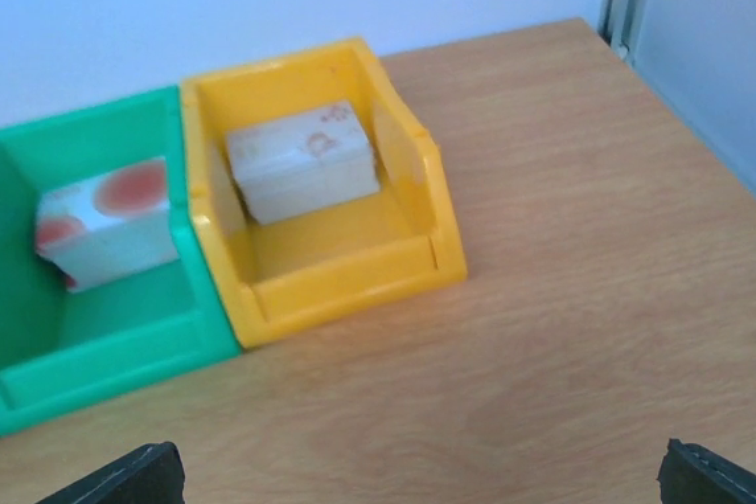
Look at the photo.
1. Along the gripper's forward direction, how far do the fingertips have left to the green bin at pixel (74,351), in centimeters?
13.1 cm.
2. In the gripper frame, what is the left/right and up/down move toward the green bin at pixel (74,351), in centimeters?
Left by 16.1 cm and down by 5.7 cm.
